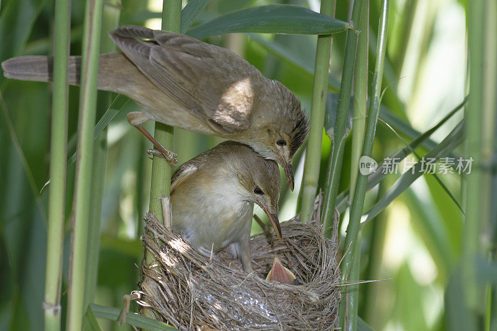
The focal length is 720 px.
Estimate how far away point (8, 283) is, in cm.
26.3
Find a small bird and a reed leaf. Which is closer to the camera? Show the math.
Small bird: pixel (224, 198), depth ≈ 32.6 cm
Reed leaf: pixel (271, 22), depth ≈ 24.5 cm
Depths: 24.5 < 32.6
Closer to the camera: reed leaf
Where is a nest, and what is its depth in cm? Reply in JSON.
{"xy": [240, 290], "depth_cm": 28.2}
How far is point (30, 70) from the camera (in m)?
0.236
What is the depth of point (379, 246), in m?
0.329
